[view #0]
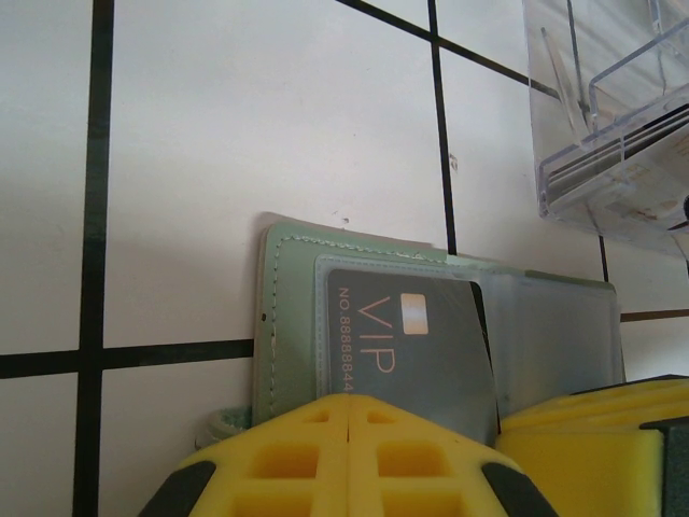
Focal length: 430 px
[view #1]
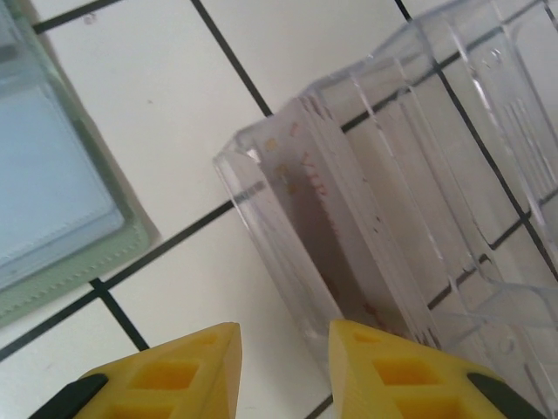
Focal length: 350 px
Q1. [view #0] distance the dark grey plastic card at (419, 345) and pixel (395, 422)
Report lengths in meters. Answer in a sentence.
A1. My estimate is 0.039 m.

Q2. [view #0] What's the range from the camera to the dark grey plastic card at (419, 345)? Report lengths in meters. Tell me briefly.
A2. Looks like 0.115 m.

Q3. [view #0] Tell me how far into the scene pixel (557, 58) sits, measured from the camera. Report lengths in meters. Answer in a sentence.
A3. I'd estimate 0.192 m.

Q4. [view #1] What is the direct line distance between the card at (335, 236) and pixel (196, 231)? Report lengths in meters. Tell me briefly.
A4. Roughly 0.062 m in a straight line.

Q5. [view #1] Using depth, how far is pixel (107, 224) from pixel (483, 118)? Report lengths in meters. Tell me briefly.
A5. Close to 0.201 m.

